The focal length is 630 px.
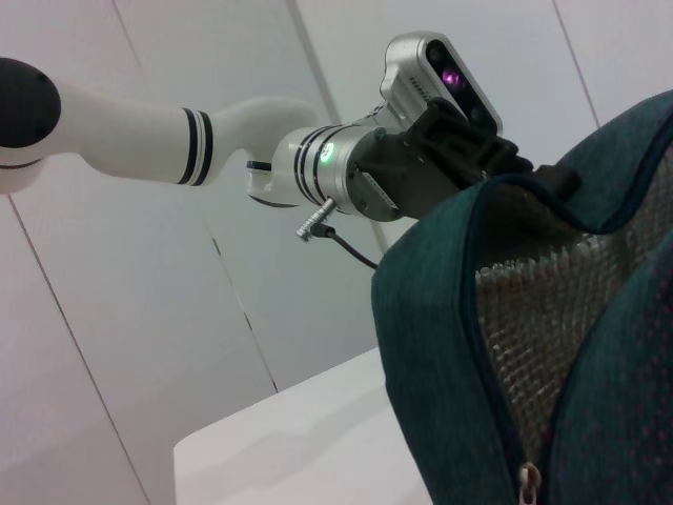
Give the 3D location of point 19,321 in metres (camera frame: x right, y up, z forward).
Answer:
(-0.607, -0.126, 1.203)

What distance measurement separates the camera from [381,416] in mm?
631

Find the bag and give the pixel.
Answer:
[443,347]

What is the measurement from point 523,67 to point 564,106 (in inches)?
2.80

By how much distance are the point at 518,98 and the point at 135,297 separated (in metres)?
0.82

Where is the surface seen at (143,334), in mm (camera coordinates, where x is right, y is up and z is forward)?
(-392, -156, 1251)

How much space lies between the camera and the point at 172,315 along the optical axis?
1.26 meters

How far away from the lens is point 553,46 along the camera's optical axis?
698 millimetres

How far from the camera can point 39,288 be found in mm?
1209

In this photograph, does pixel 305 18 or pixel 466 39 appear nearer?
pixel 466 39

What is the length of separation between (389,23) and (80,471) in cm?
100.4

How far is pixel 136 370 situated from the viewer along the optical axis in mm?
1253

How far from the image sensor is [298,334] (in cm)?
131.5

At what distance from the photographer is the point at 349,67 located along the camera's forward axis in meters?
1.13

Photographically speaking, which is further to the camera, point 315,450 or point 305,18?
point 305,18

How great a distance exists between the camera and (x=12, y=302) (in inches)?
47.16

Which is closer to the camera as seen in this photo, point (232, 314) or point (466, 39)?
point (466, 39)

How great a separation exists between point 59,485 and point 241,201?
65.0 cm
